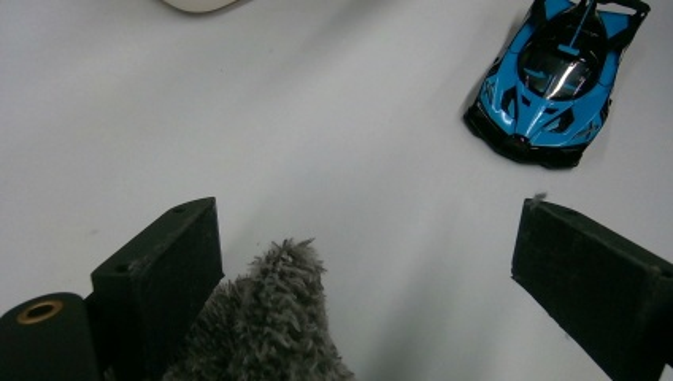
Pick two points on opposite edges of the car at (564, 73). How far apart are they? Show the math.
Physical span ≈ 6.4 cm
Opposite edges: (510, 44), (610, 99)
Apparent span = sqrt((610 - 510)^2 + (99 - 44)^2) = 114 px
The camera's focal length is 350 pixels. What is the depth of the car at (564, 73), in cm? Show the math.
Distance from the camera = focal length * physical span / apparent span = 350 * 6.4 / 114 = 19.6 cm
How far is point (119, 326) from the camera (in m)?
0.06
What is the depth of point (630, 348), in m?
0.06
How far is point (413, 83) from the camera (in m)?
0.23
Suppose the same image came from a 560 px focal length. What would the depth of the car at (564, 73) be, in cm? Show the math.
Distance from the camera = focal length * physical span / apparent span = 560 * 6.4 / 114 = 31.4 cm
